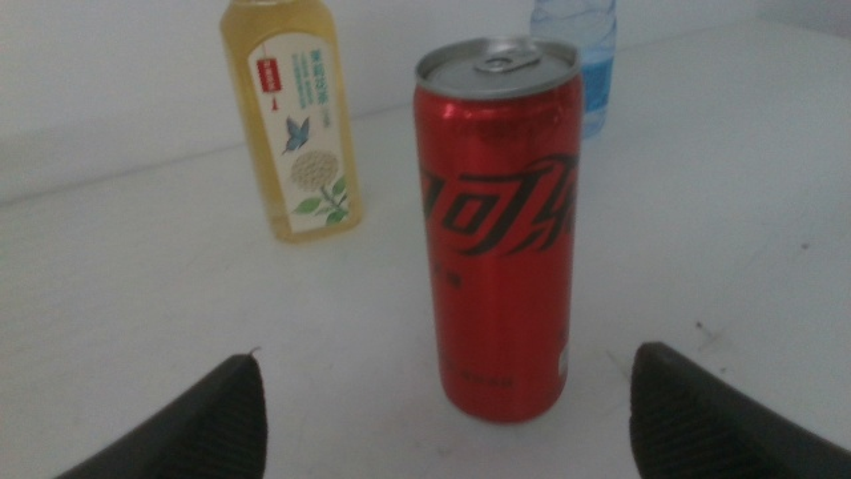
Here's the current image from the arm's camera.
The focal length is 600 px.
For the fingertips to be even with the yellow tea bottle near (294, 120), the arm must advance 24.3 cm.
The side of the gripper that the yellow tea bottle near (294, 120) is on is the left.
